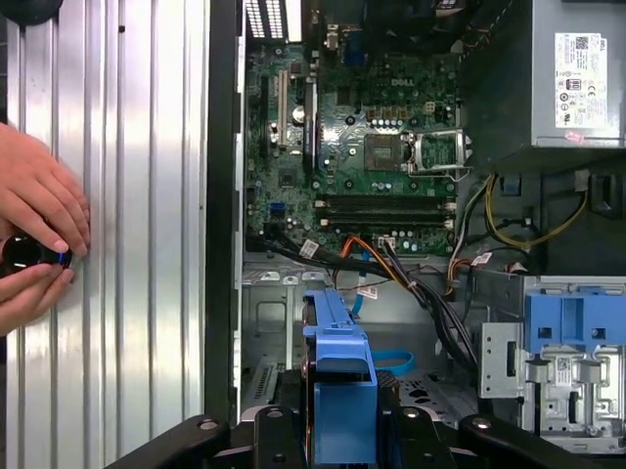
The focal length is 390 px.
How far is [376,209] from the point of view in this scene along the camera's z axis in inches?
17.51

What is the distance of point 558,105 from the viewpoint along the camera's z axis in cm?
31.2

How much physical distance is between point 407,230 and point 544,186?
0.173m

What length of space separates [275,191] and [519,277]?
26.5 centimetres

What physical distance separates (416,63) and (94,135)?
1.299ft

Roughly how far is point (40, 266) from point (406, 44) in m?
0.448

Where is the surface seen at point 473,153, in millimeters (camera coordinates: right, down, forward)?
(178, -93, 421)

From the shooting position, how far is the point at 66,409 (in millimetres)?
465

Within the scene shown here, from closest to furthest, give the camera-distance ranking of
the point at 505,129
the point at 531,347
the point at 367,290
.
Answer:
the point at 531,347 < the point at 505,129 < the point at 367,290

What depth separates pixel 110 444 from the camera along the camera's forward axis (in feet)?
1.526

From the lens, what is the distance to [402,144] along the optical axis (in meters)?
0.451

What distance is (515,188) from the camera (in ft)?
1.516

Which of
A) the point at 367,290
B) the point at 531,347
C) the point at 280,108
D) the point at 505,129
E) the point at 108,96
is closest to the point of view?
the point at 531,347

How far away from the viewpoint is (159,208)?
1.539 ft

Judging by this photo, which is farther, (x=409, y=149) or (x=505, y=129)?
(x=409, y=149)

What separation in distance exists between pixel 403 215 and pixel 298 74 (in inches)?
8.03

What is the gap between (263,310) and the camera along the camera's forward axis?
463mm

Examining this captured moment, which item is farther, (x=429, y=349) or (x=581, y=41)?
(x=429, y=349)

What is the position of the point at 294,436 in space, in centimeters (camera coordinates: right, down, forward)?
(-0.4, 4.9, 9.6)

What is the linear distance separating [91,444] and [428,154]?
53.2 centimetres

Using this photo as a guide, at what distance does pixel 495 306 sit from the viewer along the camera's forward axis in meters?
0.354

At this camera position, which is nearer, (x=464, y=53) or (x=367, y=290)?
(x=367, y=290)

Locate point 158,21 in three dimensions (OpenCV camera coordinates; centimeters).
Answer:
(-18.6, -26.6, 47.1)
